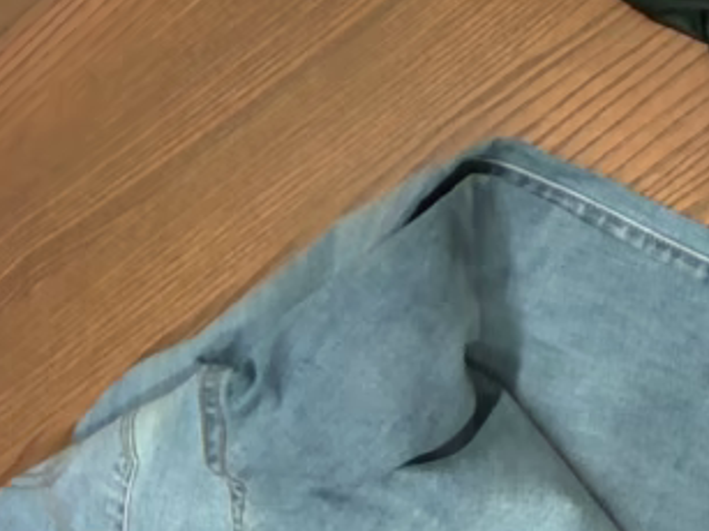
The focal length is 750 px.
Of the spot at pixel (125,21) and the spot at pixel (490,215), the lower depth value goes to the spot at pixel (490,215).
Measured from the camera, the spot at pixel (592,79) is 389 mm away.
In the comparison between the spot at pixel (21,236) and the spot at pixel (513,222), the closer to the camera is the spot at pixel (513,222).
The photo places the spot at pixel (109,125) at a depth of 496 mm.
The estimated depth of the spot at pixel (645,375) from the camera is 346 mm.
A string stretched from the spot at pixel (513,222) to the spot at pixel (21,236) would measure 312 mm.
